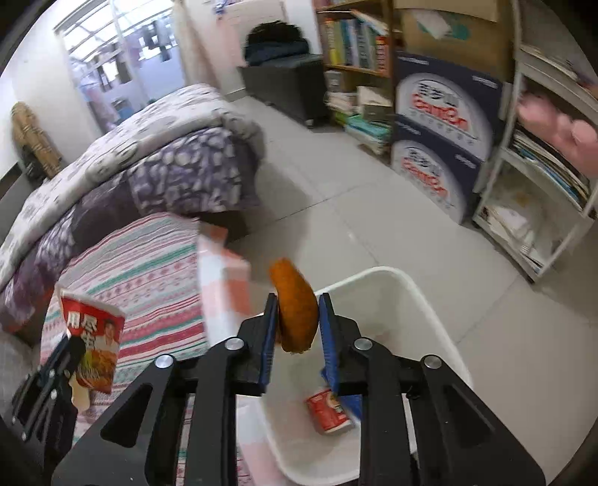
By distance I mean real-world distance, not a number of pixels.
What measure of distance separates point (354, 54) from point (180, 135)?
0.78 meters

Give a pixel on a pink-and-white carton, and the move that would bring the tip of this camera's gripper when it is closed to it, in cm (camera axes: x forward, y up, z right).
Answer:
[224,276], offset (18.8, -1.0, -10.9)

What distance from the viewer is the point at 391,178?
0.80m

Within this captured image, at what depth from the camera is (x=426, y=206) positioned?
2.239 feet

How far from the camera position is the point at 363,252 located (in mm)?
620

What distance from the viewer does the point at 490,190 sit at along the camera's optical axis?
477mm

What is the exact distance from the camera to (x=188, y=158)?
1.525 feet

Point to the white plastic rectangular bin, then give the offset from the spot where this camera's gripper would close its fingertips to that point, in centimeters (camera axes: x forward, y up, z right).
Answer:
(386,305), offset (18.3, -5.3, 12.6)

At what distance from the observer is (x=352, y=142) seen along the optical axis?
1.00 metres

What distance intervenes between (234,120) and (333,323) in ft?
2.03

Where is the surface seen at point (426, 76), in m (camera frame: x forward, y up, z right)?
(0.446, 0.474, 0.358)

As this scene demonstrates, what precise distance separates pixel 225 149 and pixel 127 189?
27.0 cm

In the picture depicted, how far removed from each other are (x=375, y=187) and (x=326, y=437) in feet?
2.50

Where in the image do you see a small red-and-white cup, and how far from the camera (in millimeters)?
[329, 409], 353 millimeters

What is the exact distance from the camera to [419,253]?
582 millimetres

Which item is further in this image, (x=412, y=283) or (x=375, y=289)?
(x=375, y=289)

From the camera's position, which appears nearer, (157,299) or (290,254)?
(157,299)

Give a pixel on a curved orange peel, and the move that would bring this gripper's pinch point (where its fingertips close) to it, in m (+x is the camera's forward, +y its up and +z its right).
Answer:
[295, 306], offset (-0.024, 0.008, -0.003)

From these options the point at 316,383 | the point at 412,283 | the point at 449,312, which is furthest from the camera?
the point at 449,312

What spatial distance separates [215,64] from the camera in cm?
165.4

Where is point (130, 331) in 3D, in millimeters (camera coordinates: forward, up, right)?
(273, -137, -267)
